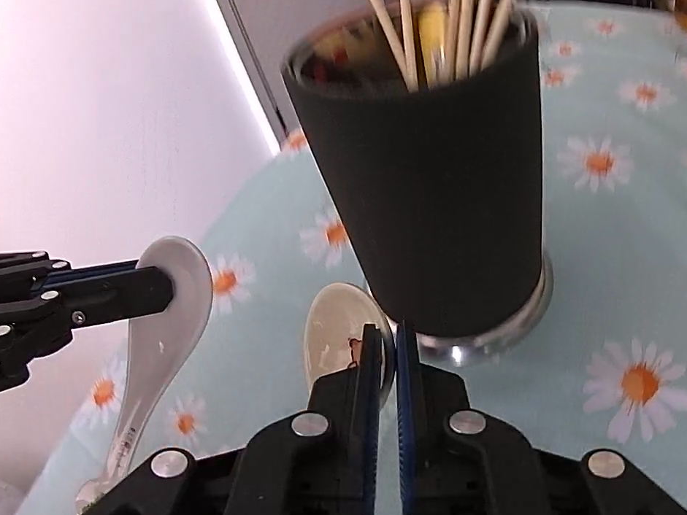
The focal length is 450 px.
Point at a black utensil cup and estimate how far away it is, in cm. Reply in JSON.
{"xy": [431, 175], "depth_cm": 16.0}
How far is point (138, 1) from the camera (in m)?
1.192
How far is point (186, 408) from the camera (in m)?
0.254
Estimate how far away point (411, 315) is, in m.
0.234
